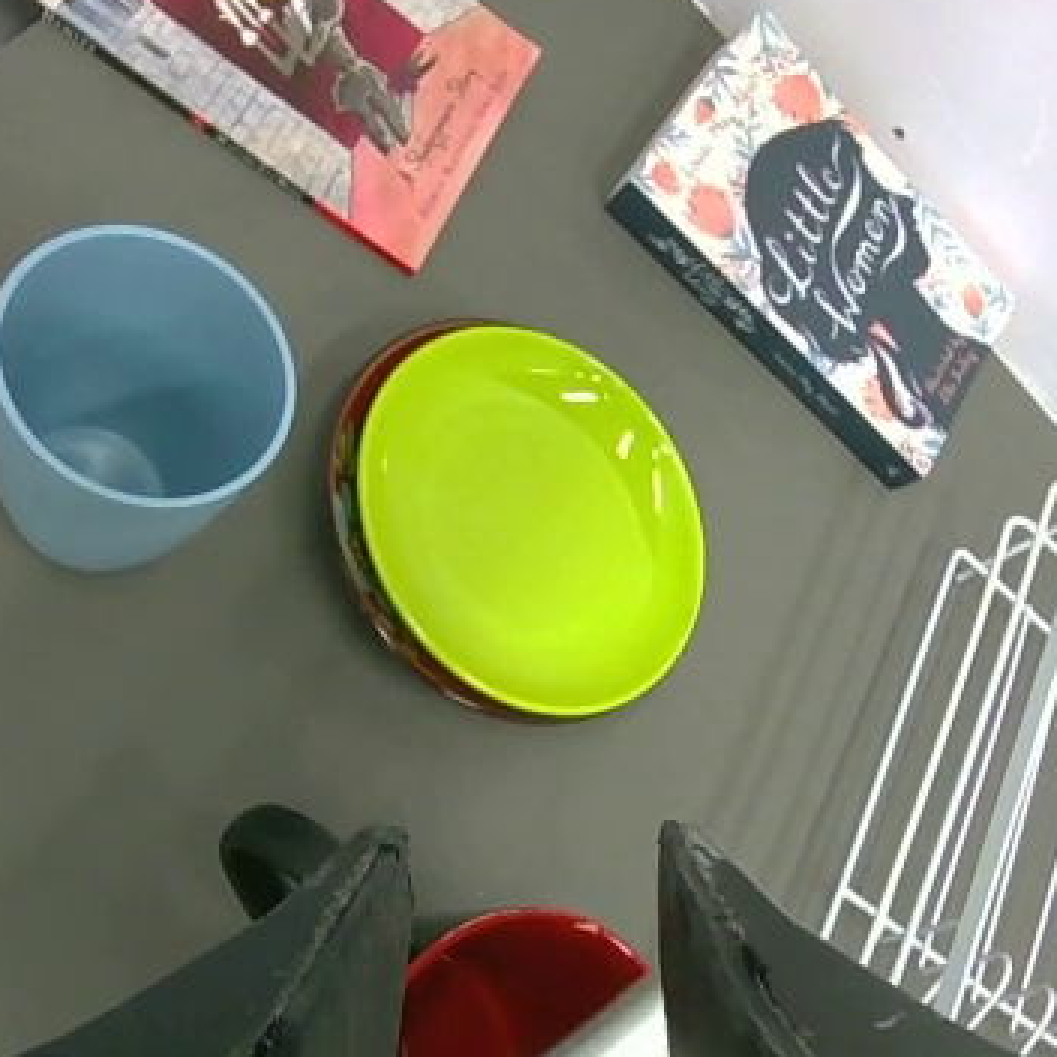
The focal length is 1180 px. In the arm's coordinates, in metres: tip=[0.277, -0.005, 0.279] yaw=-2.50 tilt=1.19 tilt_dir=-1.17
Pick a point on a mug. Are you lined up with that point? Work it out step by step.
Mug: at (493, 1031)
Spot straight below the gripper: (121, 943)
Offset right in the picture: about 0.118 m
Offset up in the picture: about -0.027 m
Picture right, in the arm's axes = (cos(yaw), sin(yaw)) = (cos(-2.50), sin(-2.50)) = (-0.801, -0.598)
Picture up, in the arm's axes = (-sin(yaw), cos(yaw)) = (0.598, -0.801)
Move = offset right * picture right + offset up * picture up = 0.118 * (-0.801, -0.598) + (-0.027) * (0.598, -0.801) = (-0.111, -0.049) m
Target = tip + move = (0.277, -0.005) + (-0.111, -0.049) = (0.166, -0.054) m
Length of the move = sqrt((-0.111)^2 + (-0.049)^2) = 0.121 m
Lined up (within 0.02 m)? 0.121 >= 0.02, so no
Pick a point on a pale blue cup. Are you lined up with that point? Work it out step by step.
Pale blue cup: at (139, 391)
Spot straight below the gripper: (121, 943)
Offset right in the picture: about -0.016 m
Offset up in the picture: about 0.171 m
Picture right, in the arm's axes = (cos(yaw), sin(yaw)) = (cos(-2.50), sin(-2.50)) = (-0.801, -0.598)
Picture up, in the arm's axes = (-sin(yaw), cos(yaw)) = (0.598, -0.801)
Move = offset right * picture right + offset up * picture up = -0.016 * (-0.801, -0.598) + 0.171 * (0.598, -0.801) = (0.115, -0.127) m
Target = tip + move = (0.277, -0.005) + (0.115, -0.127) = (0.392, -0.132) m
Length of the move = sqrt(0.115^2 + (-0.127)^2) = 0.171 m
Lined up (within 0.02 m)? 0.171 >= 0.02, so no
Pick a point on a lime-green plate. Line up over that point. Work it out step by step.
Lime-green plate: at (533, 517)
Spot straight below the gripper: (121, 943)
Offset right in the picture: about 0.136 m
Offset up in the picture: about 0.163 m
Picture right, in the arm's axes = (cos(yaw), sin(yaw)) = (cos(-2.50), sin(-2.50)) = (-0.801, -0.598)
Picture up, in the arm's axes = (-sin(yaw), cos(yaw)) = (0.598, -0.801)
Move = offset right * picture right + offset up * picture up = 0.136 * (-0.801, -0.598) + 0.163 * (0.598, -0.801) = (-0.011, -0.212) m
Target = tip + move = (0.277, -0.005) + (-0.011, -0.212) = (0.266, -0.217) m
Length of the move = sqrt((-0.011)^2 + (-0.212)^2) = 0.212 m
Lined up to begin with (within 0.02 m)? 0.212 >= 0.02, so no
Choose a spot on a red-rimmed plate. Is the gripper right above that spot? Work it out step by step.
Red-rimmed plate: at (352, 539)
Spot straight below the gripper: (121, 943)
Offset right in the picture: about 0.059 m
Offset up in the picture: about 0.136 m
Picture right, in the arm's axes = (cos(yaw), sin(yaw)) = (cos(-2.50), sin(-2.50)) = (-0.801, -0.598)
Picture up, in the arm's axes = (-sin(yaw), cos(yaw)) = (0.598, -0.801)
Move = offset right * picture right + offset up * picture up = 0.059 * (-0.801, -0.598) + 0.136 * (0.598, -0.801) = (0.034, -0.144) m
Target = tip + move = (0.277, -0.005) + (0.034, -0.144) = (0.311, -0.149) m
Length of the move = sqrt(0.034^2 + (-0.144)^2) = 0.148 m
Lined up (within 0.02 m)? 0.148 >= 0.02, so no
